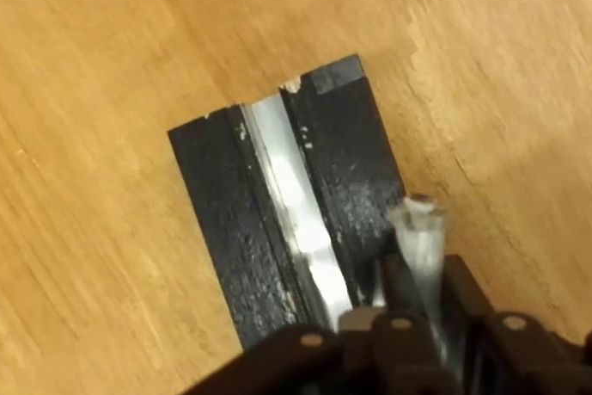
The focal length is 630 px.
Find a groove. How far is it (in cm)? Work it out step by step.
Pixel: (291, 184)
Opposite edges: (278, 220), (319, 206)
Span in the image = √((319 − 278)² + (220 − 206)²) = 43 px
Real span ≈ 1.4 cm
Distance from the camera = focal length × real span / span in the image = 630 × 1.4 / 43 = 20.5 cm
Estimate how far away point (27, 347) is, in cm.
29.1
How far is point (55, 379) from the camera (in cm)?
29.0
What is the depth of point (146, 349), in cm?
28.1
